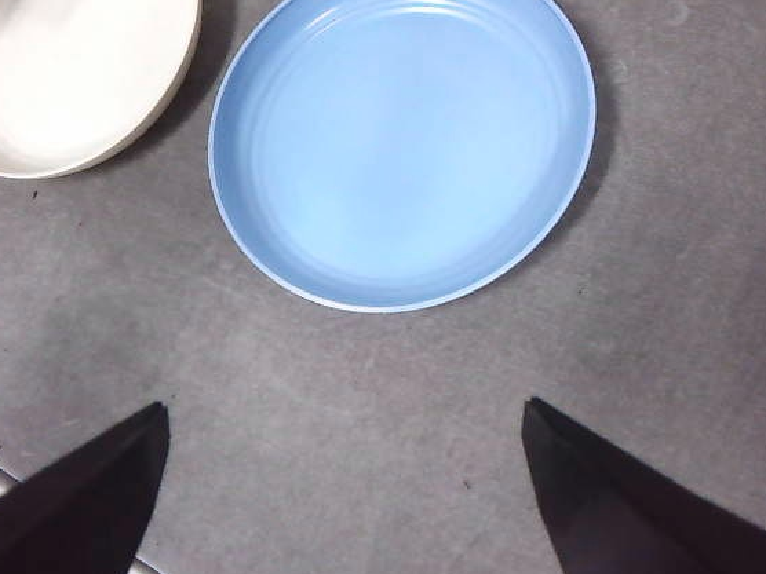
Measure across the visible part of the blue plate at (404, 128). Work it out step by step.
Physical size ≈ 19.8 cm
Edge pixels: (211, 131), (593, 131)
Apparent size = 593 - 211 = 382 px
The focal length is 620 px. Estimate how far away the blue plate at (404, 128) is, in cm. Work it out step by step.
Distance = focal length * physical size / apparent size = 620 * 19.8 / 382 = 32.1 cm
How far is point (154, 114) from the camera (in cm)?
36.7
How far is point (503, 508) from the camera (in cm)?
28.5
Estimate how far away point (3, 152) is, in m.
0.39
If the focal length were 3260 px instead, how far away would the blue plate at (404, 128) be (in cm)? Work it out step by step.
Distance = focal length * physical size / apparent size = 3260 * 19.8 / 382 = 169.0 cm
